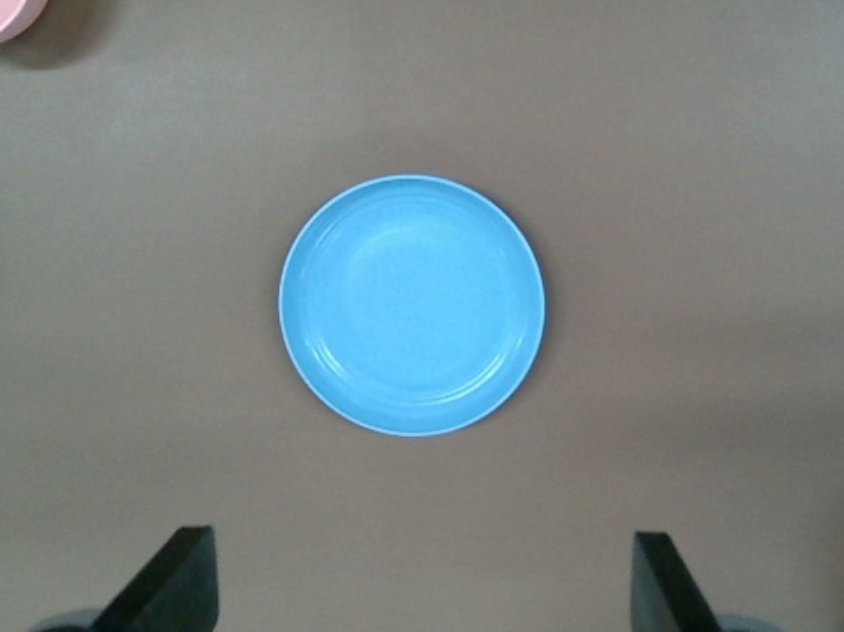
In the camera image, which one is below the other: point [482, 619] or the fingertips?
point [482, 619]

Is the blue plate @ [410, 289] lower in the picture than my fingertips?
no

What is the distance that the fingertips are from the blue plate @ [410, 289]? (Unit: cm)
approx. 39.0cm

